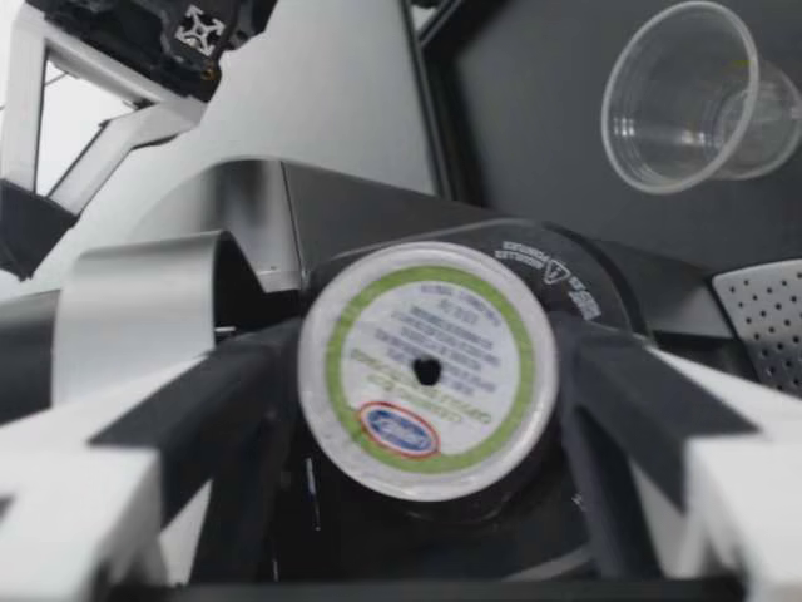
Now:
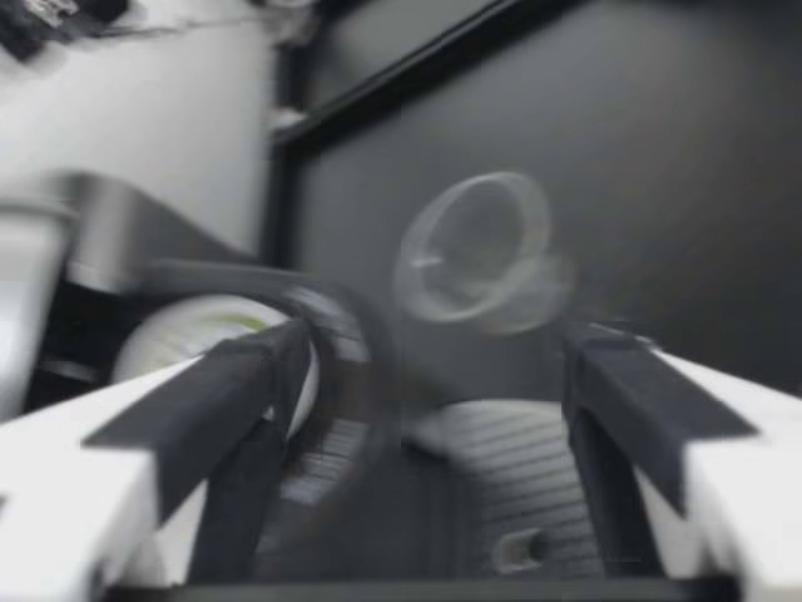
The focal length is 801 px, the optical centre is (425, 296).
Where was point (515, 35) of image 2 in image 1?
out of view
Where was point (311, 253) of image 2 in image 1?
[494, 151]
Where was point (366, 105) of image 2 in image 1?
out of view
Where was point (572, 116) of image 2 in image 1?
out of view
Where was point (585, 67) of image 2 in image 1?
out of view
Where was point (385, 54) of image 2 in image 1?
out of view
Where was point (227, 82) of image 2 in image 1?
out of view
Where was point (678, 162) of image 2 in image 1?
out of view
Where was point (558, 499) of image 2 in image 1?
out of view
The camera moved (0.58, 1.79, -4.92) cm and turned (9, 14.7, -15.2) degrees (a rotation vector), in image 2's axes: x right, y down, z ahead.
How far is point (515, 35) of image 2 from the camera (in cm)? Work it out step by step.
Match in image 1: out of view, so can't triangulate
Depth by eye ≈ 61.9 cm
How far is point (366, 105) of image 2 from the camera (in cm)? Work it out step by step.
Match in image 1: out of view, so can't triangulate
Depth by eye ≈ 70.7 cm
